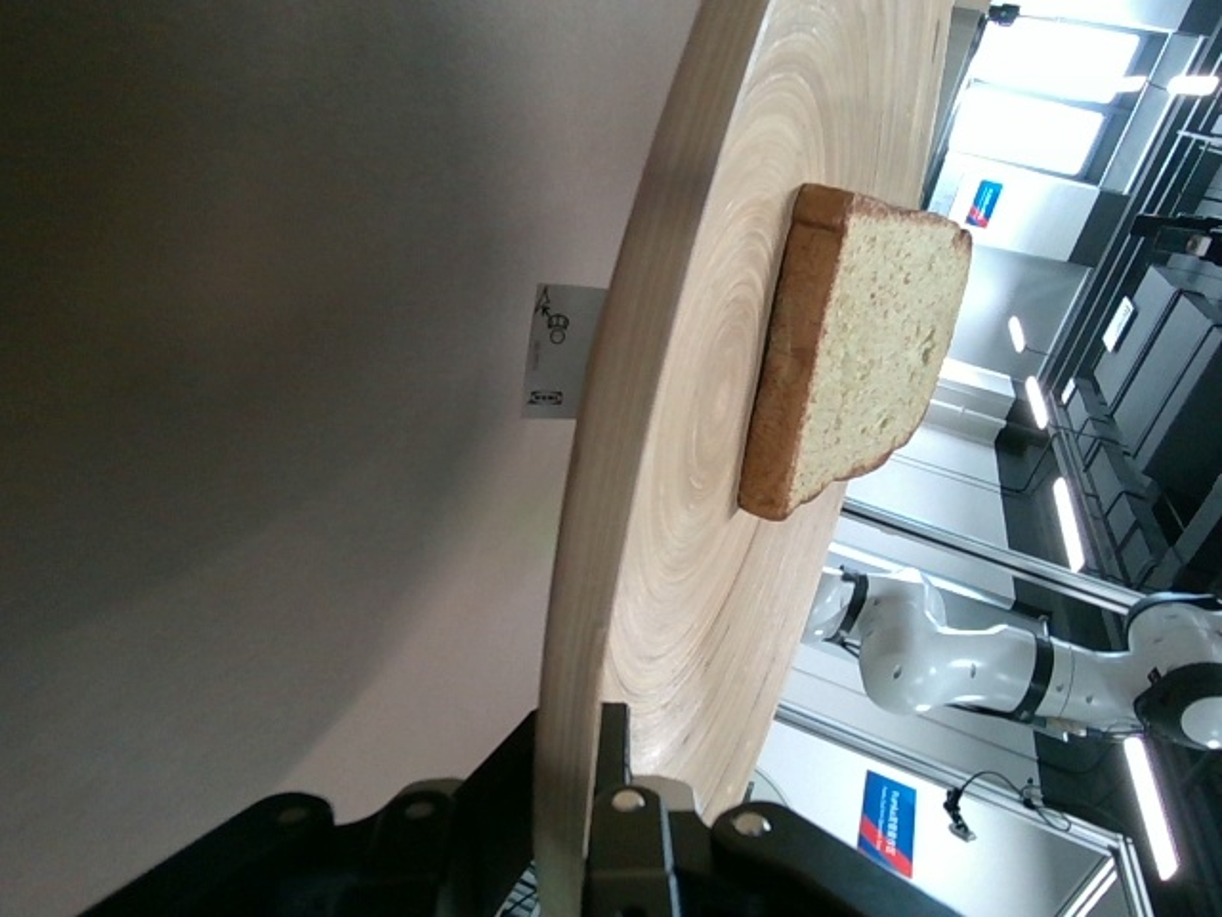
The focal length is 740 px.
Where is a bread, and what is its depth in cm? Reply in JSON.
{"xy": [871, 281], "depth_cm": 18.7}
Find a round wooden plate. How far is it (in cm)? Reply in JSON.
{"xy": [680, 593], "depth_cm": 18.7}
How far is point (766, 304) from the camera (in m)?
0.174
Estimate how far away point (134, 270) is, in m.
0.167
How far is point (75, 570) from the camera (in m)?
0.177
